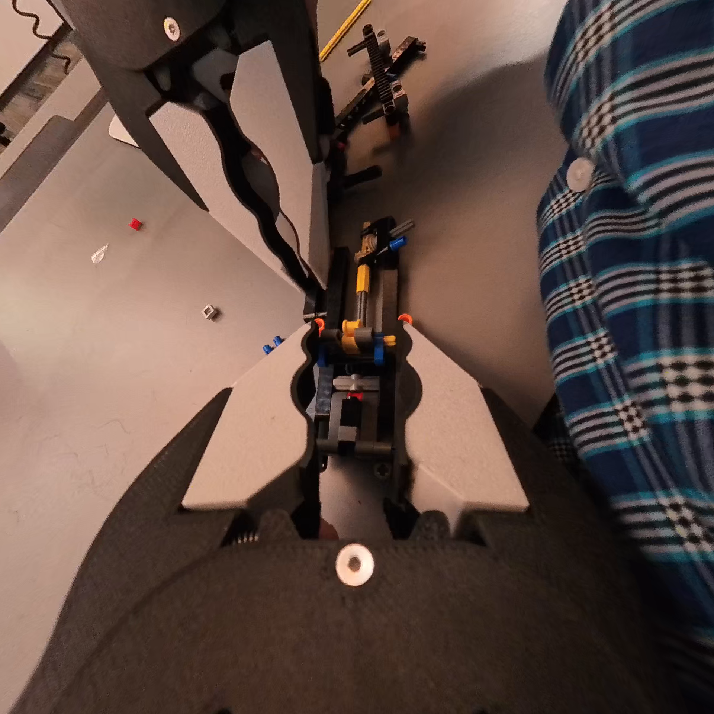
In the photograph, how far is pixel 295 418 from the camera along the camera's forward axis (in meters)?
0.082

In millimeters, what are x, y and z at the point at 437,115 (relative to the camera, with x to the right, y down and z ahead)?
(53, -160, 199)

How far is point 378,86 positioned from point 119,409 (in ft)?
0.933

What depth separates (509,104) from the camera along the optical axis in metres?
0.183

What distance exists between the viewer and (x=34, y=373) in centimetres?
25.3

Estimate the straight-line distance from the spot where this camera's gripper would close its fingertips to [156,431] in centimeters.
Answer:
15.0

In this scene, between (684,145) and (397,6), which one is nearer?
(684,145)

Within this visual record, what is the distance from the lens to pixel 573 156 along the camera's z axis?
10.3 cm

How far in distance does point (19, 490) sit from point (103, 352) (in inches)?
4.37

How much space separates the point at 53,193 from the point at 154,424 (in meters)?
0.355

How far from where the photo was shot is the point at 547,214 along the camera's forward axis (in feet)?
0.371

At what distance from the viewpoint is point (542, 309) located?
0.467ft

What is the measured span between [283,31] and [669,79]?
11.9 centimetres

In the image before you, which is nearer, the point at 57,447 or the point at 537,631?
the point at 537,631

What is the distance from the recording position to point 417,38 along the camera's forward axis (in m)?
0.227

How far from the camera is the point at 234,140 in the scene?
0.144 metres

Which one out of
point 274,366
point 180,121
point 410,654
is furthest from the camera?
point 180,121

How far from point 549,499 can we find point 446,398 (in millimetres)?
34

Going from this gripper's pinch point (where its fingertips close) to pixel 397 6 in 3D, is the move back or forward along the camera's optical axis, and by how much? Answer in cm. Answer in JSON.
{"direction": "forward", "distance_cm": 9.5}

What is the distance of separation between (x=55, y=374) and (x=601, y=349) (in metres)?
0.351

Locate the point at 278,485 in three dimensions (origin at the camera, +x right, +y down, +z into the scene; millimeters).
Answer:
(-17, 29, 66)

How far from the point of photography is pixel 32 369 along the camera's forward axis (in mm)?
256

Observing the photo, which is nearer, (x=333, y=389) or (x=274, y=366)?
(x=274, y=366)

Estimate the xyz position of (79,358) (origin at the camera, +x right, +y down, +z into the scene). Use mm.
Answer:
(-222, 1, 240)

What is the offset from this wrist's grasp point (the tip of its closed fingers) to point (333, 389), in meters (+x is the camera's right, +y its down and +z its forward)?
(-0.012, 0.032, 0.001)

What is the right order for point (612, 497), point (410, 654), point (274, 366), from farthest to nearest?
1. point (274, 366)
2. point (612, 497)
3. point (410, 654)

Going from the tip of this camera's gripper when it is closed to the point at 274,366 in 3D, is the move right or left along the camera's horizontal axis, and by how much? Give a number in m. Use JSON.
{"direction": "left", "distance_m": 0.028}
